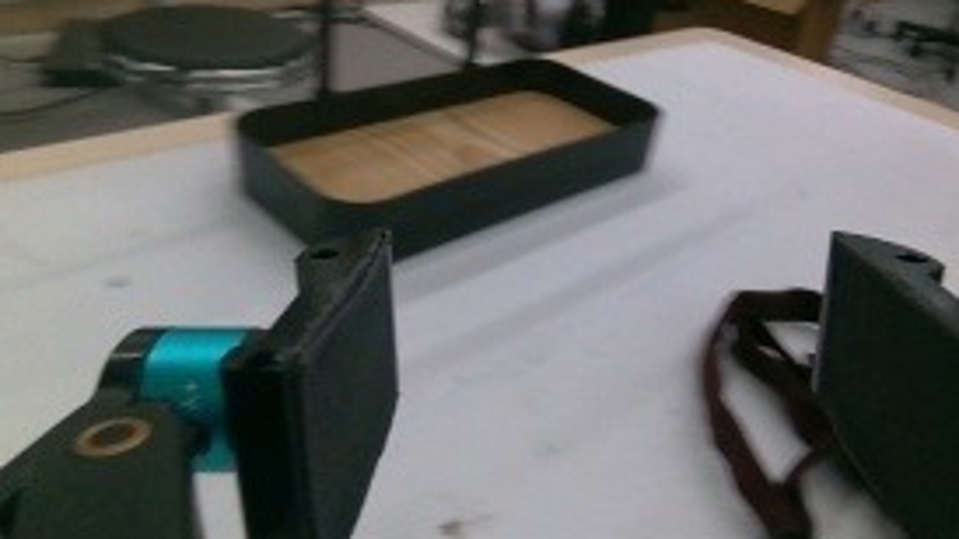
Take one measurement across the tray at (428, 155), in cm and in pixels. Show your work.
Actual size ≈ 19.2 cm
Edge pixels: (248, 197), (651, 123)
Size in pixels = sqrt((651 - 248)^2 + (197 - 123)^2) = 410 px
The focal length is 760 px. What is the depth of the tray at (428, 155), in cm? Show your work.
Depth = focal length * actual size / size in pixels = 760 * 19.2 / 410 = 35.6 cm
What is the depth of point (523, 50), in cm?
247.6
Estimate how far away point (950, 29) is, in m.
3.493
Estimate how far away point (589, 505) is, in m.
0.211
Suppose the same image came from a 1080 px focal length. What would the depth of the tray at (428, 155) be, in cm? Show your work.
Depth = focal length * actual size / size in pixels = 1080 * 19.2 / 410 = 50.6 cm
